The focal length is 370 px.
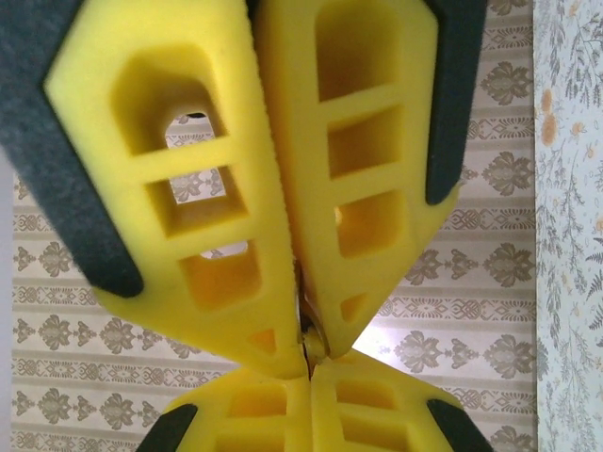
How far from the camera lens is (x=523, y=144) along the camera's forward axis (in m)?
0.562

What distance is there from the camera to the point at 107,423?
0.680 metres

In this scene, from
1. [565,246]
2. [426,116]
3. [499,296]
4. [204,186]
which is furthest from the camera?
[204,186]

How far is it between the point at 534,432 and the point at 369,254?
67.4 cm

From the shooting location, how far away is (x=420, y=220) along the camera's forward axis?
62mm

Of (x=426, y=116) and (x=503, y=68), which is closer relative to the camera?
(x=426, y=116)

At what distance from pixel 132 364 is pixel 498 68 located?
2.651 ft

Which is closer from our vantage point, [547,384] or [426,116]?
[426,116]

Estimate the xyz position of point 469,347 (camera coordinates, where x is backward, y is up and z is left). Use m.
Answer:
(-0.574, -0.190, -0.260)

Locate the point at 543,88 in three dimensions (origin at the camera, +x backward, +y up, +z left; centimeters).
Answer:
(-49.2, 18.8, -32.3)

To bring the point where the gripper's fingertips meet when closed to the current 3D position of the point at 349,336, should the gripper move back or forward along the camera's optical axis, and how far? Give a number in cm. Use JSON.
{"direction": "back", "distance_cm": 2.4}

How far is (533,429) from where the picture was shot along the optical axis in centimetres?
55.5

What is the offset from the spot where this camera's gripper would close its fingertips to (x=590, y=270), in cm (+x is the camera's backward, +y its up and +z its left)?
(-29.6, -1.3, -30.5)

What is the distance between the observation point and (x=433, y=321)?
1.917ft

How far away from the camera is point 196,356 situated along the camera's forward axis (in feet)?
2.130

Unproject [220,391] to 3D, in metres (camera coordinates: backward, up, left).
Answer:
(-0.068, -0.031, 0.016)

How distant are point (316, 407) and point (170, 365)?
68.2 cm

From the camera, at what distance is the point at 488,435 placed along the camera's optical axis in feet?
1.862

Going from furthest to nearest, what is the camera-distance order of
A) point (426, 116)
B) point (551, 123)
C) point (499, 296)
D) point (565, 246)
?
point (499, 296) → point (551, 123) → point (565, 246) → point (426, 116)

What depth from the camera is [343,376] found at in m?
0.073

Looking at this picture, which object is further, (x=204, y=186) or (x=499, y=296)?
(x=204, y=186)

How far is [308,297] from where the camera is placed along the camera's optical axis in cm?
6.5

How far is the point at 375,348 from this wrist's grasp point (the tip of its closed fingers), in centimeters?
54.6

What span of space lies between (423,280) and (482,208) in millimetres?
145

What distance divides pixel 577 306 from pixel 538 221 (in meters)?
0.138

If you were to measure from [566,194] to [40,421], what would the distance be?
0.967 meters

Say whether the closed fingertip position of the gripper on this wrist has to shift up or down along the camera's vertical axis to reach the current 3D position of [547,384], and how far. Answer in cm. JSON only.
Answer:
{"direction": "down", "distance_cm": 17.7}
